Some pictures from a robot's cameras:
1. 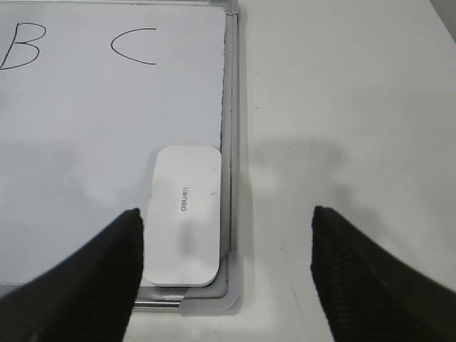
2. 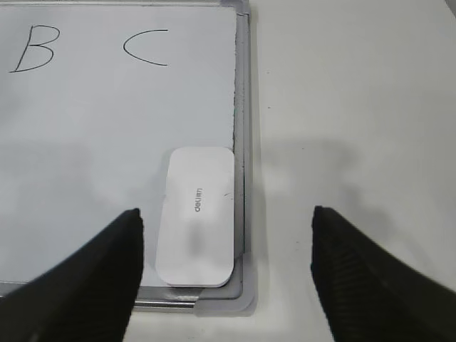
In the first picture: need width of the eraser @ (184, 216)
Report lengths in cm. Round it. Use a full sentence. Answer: In reality, the eraser @ (184, 216) is 6cm wide.
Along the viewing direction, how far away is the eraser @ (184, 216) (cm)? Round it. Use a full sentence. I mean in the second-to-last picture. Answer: Along the camera's viewing axis, the eraser @ (184, 216) is 29cm out.
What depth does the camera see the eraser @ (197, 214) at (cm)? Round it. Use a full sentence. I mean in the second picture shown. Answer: From where the picture was taken, the eraser @ (197, 214) is about 29cm away.
